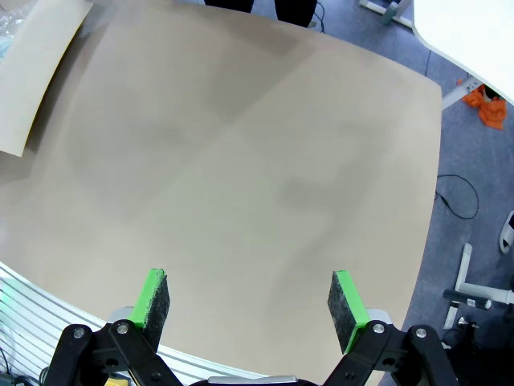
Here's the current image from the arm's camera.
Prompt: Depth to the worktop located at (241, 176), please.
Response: 0.438 meters.

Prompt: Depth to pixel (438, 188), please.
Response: 1.465 meters.

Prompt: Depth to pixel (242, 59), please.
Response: 0.463 meters.

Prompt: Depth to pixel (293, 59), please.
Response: 0.468 meters.

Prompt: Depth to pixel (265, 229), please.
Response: 0.431 meters.

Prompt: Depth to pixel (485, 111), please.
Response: 1.487 meters.

